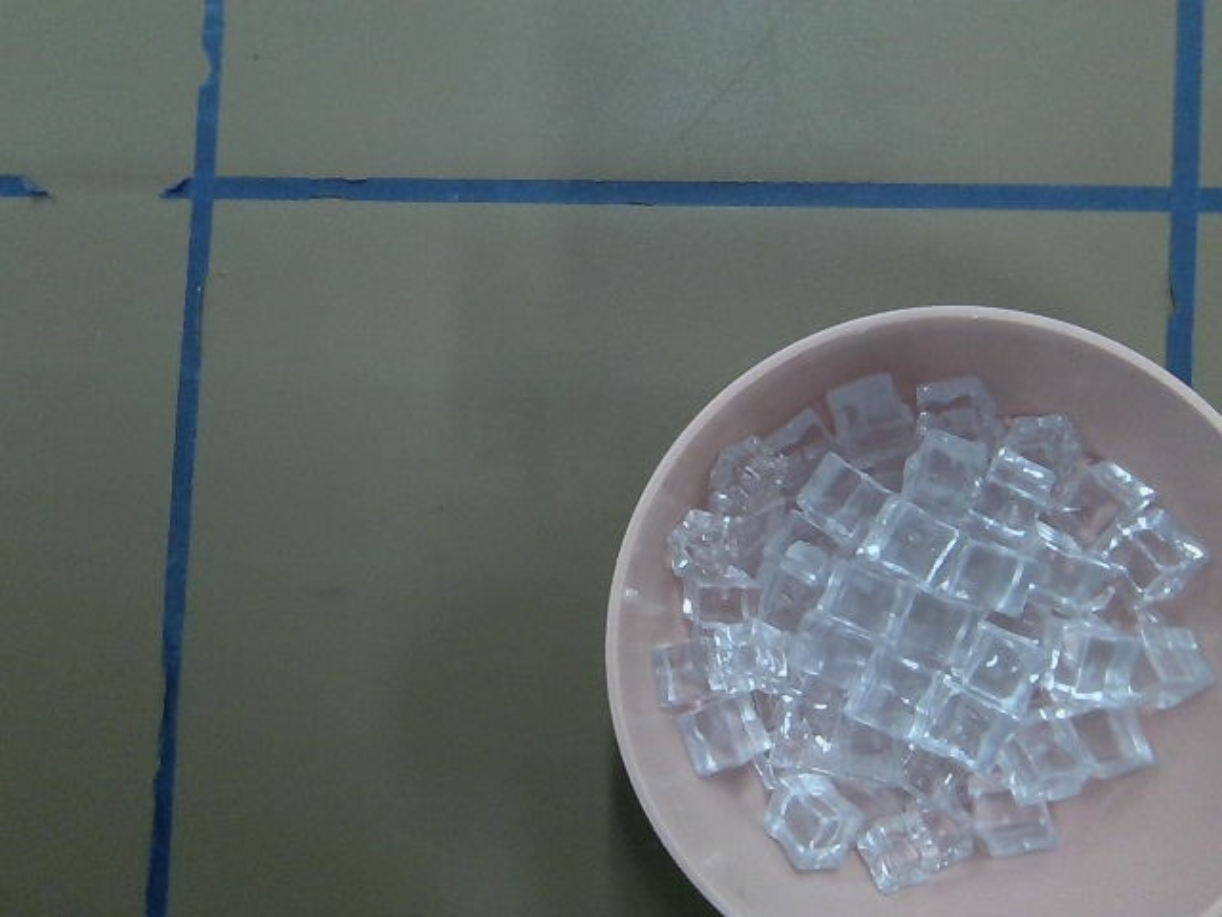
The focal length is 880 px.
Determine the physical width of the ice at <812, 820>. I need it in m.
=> Just about 0.031 metres.
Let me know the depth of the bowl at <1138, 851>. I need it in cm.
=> 27.7 centimetres, roughly.
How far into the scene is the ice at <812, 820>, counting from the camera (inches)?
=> Roughly 11.8 inches.
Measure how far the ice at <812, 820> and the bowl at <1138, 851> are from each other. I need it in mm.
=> About 101 millimetres.
